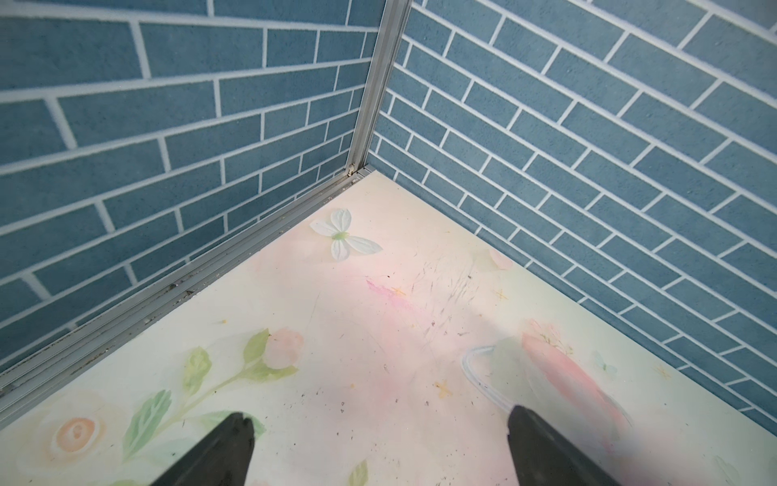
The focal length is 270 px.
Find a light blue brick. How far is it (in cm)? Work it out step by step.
Location: (570, 71)
Opposite edges: (553, 61), (626, 102)
Apparent span = √((626 − 553)² + (102 − 61)²) = 84 px
Actual span ≈ 11.2 cm
Depth = focal length × actual span ÷ apparent span = 270 × 11.2 ÷ 84 = 36.0 cm
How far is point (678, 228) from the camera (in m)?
0.418
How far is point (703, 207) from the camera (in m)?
0.394
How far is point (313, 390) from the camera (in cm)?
27.7
